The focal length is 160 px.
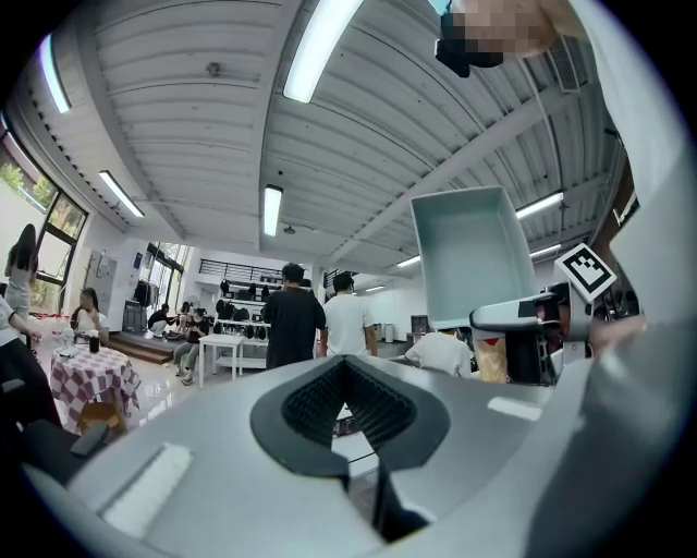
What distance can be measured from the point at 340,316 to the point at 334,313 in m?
0.058

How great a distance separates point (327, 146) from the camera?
1.495 meters

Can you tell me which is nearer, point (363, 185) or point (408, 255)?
point (363, 185)

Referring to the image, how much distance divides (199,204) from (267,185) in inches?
67.31

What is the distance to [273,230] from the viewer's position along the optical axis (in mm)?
2467

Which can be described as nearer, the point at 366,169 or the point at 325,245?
the point at 366,169

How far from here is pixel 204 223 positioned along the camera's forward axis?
2.684 meters

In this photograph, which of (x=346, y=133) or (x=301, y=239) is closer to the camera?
(x=346, y=133)

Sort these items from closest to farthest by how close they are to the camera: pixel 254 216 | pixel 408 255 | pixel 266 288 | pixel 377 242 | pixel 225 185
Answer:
pixel 225 185 < pixel 254 216 < pixel 266 288 < pixel 377 242 < pixel 408 255

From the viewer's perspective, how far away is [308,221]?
289.8cm

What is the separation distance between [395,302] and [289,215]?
16.097 feet

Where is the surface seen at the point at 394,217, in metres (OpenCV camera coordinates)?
(0.781, -0.943, 2.492)

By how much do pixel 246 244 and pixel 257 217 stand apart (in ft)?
5.446

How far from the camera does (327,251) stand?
427.9 centimetres

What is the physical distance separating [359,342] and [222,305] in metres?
2.842

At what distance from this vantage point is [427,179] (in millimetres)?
1800

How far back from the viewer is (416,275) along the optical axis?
548.0 cm

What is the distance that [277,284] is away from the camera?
130.24 inches

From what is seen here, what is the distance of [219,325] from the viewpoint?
106.25 inches

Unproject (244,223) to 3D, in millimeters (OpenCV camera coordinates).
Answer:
(-1995, -1029, 2858)

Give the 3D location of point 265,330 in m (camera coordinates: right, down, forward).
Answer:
(-1.670, 1.132, 3.110)

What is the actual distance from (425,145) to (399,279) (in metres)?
4.963

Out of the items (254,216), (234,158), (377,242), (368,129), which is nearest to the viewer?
(368,129)
